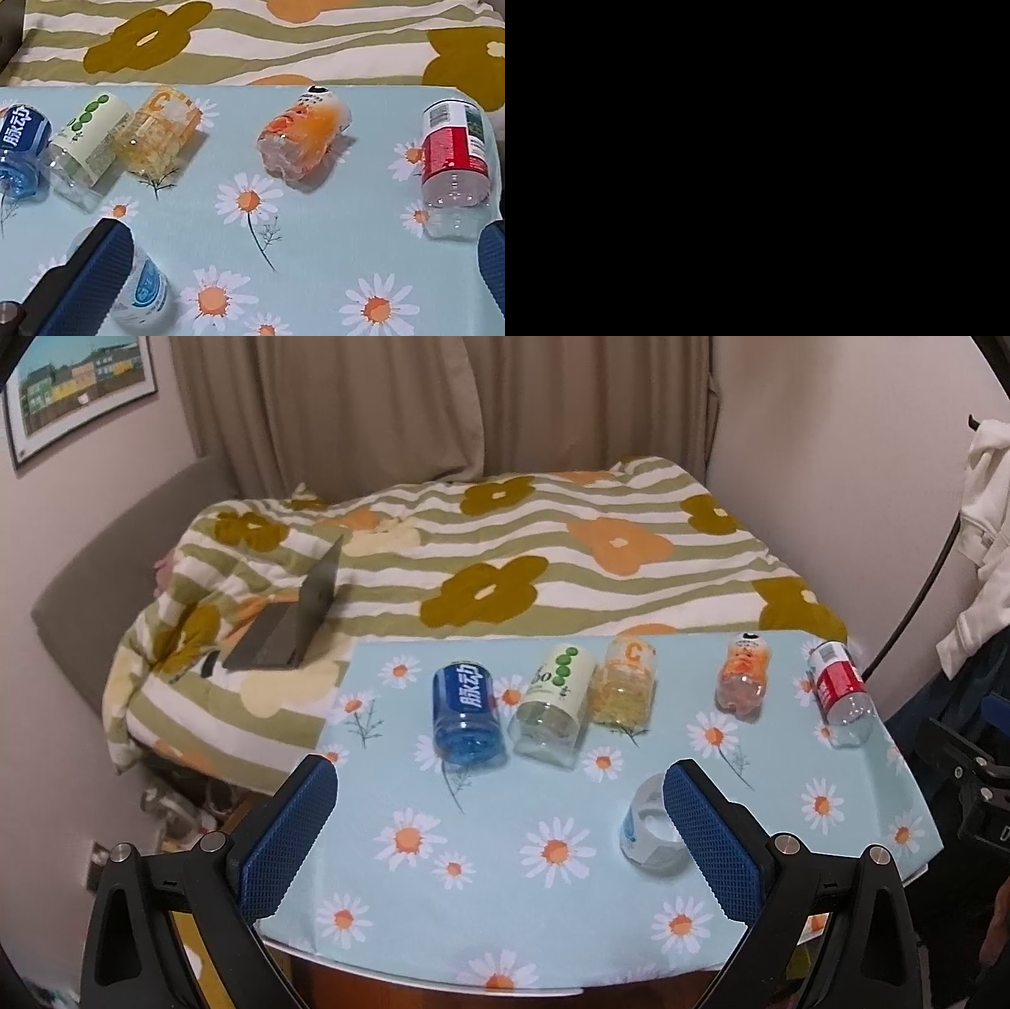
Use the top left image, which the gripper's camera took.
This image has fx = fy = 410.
What width must the gripper clear to close on the orange cup near (x=305, y=135)? Measure in mm.
Answer:
I'd estimate 57mm.
Work out how long the orange cup near (x=305, y=135) is. Measure in mm.
Answer:
My estimate is 98mm.
how far is the white-green cup near (x=88, y=144) from the blue cup near (x=17, y=149) in real life
Measure in mm.
Answer:
Around 88mm.
